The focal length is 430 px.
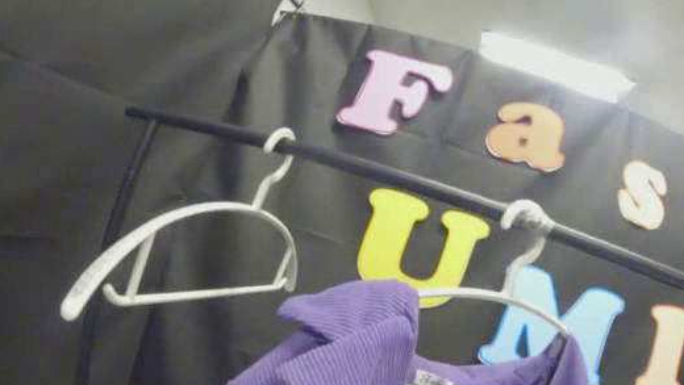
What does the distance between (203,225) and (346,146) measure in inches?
18.74

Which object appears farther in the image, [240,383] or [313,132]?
[313,132]

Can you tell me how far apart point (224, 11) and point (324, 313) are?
1.222 meters

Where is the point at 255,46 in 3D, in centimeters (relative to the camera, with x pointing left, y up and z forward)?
(29.3, 56.9, 132.4)

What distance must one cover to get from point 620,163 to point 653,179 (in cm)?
13.2

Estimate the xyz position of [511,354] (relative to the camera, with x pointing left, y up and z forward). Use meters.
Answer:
(-0.423, -0.448, 0.910)

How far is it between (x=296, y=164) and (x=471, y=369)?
903mm

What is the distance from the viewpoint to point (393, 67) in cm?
128.8

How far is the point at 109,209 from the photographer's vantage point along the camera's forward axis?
35.71 inches

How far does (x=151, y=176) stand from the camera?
1.020 m

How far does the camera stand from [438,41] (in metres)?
1.338

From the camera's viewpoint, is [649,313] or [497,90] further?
[497,90]

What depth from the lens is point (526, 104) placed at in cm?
121.4

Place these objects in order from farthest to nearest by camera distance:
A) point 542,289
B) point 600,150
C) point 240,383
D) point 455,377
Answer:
point 600,150, point 542,289, point 455,377, point 240,383

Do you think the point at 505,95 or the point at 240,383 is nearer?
the point at 240,383

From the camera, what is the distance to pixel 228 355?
0.963m

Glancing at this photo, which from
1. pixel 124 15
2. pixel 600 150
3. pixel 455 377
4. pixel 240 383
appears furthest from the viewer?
pixel 600 150

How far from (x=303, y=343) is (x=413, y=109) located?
1.084m

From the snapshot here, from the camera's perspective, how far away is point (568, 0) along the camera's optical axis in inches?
91.55

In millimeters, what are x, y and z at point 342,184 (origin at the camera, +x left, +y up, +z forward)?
(-1, 26, 1172)

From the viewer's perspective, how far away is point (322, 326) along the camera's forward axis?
24.7 centimetres

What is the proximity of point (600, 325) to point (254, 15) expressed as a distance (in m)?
1.504

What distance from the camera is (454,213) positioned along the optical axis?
3.657ft
